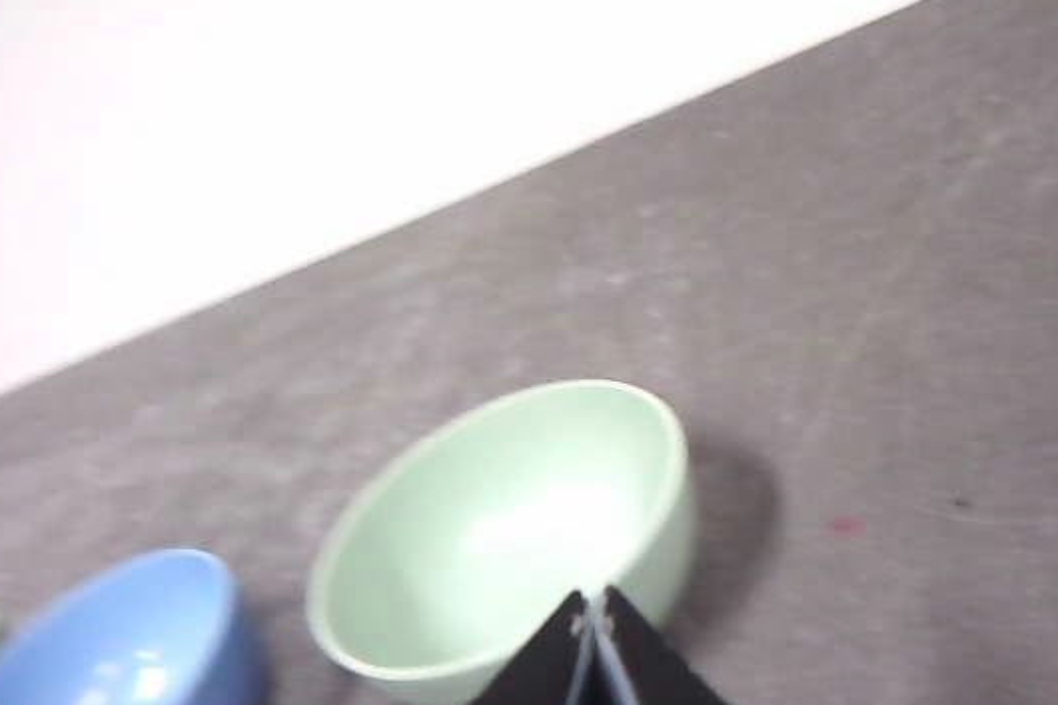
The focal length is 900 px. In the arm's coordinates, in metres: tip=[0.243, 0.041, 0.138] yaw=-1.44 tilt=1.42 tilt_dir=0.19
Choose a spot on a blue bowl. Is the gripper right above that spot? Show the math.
Blue bowl: at (90, 704)
Where the gripper would land: below the picture
Gap right in the picture ≈ -0.273 m
Gap up in the picture ≈ 0.171 m
Picture right, in the arm's axes = (cos(yaw), sin(yaw)) = (cos(-1.44), sin(-1.44)) = (0.130, -0.991)
Picture up, in the arm's axes = (-sin(yaw), cos(yaw)) = (0.991, 0.130)
Move = gap right · picture right + gap up · picture up = -0.273 · (0.130, -0.991) + 0.171 · (0.991, 0.130) = (0.134, 0.293) m
Goal = tip + move = (0.243, 0.041) + (0.134, 0.293) = (0.377, 0.334) m
Length of the move = √(0.134² + 0.293²) = 0.322 m
Lined up (within 0.02 m)? 0.322 ≥ 0.02, so no
